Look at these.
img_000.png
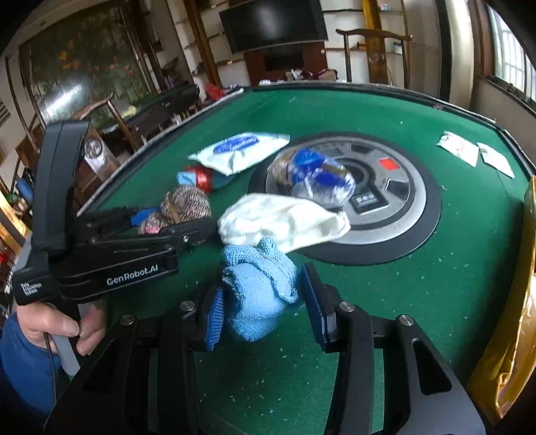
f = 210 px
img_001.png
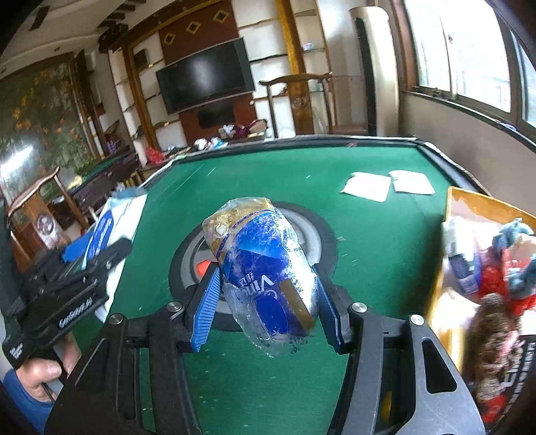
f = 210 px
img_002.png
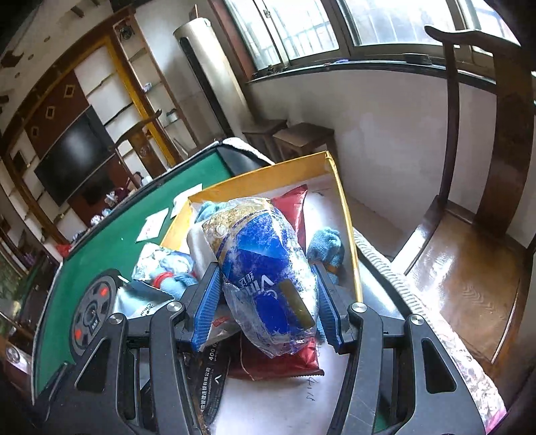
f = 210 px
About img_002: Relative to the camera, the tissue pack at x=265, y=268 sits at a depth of 101 millimetres.
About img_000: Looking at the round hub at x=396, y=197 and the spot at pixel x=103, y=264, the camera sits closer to the spot at pixel x=103, y=264.
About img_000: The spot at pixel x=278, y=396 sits 98 millimetres from the camera.
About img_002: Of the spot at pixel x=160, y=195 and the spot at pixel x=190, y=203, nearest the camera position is the spot at pixel x=190, y=203.
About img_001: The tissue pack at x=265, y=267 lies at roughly 101 millimetres from the camera.
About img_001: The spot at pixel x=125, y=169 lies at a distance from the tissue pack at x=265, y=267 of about 2196 millimetres.
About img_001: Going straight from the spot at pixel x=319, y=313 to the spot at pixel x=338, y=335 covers 27 millimetres.
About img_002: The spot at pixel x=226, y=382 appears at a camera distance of 145 millimetres.
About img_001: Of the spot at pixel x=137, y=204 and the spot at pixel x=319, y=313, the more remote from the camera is the spot at pixel x=137, y=204.
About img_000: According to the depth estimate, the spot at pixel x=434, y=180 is 188 millimetres from the camera.
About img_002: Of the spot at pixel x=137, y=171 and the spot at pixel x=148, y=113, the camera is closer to the spot at pixel x=148, y=113.
